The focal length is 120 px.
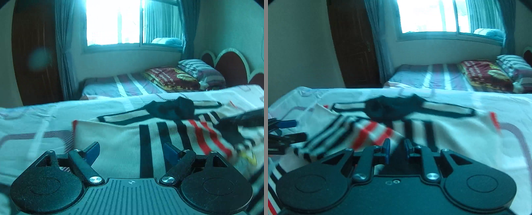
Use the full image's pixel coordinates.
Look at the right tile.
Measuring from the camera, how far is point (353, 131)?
238mm

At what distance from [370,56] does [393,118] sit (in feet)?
5.812

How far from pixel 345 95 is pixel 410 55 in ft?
4.717

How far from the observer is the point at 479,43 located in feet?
3.918

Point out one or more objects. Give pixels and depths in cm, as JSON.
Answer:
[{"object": "shirt", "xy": [374, 132], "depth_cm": 23.2}]

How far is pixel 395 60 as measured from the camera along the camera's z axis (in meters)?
1.657

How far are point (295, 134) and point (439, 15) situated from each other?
6.317 feet

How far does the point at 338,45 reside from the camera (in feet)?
5.606

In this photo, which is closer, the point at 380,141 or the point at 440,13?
the point at 380,141

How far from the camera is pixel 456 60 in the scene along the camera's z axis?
143.7cm

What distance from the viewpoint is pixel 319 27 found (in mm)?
1355

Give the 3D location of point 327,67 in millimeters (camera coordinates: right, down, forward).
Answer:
(-1222, -814, 1779)

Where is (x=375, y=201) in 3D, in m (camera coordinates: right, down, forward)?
(-0.010, 0.039, 0.044)

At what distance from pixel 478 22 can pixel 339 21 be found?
2.877 meters

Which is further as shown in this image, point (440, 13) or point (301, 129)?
point (440, 13)

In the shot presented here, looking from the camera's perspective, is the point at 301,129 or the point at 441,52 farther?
the point at 441,52

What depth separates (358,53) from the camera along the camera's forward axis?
174.1 centimetres

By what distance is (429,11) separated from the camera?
1231 millimetres
